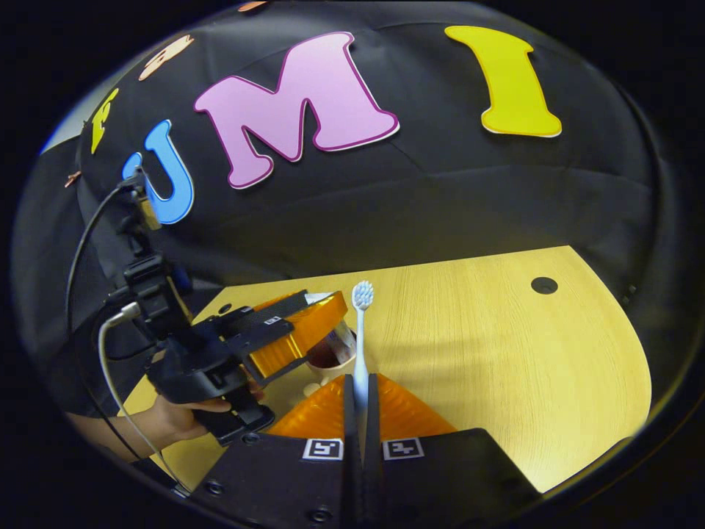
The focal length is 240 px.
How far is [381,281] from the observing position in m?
0.52

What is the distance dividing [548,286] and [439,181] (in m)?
0.29

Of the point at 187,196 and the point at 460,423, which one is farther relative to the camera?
the point at 187,196

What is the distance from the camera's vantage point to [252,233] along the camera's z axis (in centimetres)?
55.0

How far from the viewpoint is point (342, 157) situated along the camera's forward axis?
1.266 ft

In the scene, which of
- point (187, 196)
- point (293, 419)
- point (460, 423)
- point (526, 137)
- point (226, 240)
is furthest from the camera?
point (226, 240)

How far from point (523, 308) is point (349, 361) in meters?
0.28

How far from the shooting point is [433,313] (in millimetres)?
374

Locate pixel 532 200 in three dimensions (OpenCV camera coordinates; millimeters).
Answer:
(354, -147, 353)

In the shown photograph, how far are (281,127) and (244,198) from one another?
7.96 inches

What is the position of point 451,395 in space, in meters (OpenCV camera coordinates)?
(0.119, 0.179, 0.227)

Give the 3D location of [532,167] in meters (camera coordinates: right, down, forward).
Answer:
(0.332, -0.210, 0.307)

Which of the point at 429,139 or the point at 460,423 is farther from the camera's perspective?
the point at 429,139

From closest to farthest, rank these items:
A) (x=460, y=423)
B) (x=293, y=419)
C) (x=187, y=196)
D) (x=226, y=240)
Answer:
(x=293, y=419) → (x=460, y=423) → (x=187, y=196) → (x=226, y=240)

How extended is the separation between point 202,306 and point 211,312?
211mm

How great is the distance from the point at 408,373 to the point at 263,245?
48.0cm

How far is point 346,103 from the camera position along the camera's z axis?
0.31m

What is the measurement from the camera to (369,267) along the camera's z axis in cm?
57.1

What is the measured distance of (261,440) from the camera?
0.06 meters

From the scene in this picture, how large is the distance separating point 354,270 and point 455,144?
0.40 metres

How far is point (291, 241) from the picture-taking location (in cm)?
55.3

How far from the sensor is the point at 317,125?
0.34 meters

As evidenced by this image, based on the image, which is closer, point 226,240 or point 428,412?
point 428,412
